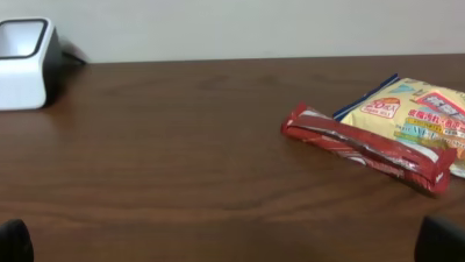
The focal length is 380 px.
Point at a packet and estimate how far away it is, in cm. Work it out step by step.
Location: (416, 164)
Opposite edges: (284, 123), (449, 172)
Apparent span = sqrt((449 - 284)^2 + (172 - 123)^2) = 172 px
Physical span: about 16.0 cm
Depth = focal length * physical span / apparent span = 380 * 16.0 / 172 = 35.3 cm
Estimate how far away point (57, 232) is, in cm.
30.5
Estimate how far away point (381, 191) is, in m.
0.334
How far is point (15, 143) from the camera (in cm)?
41.1
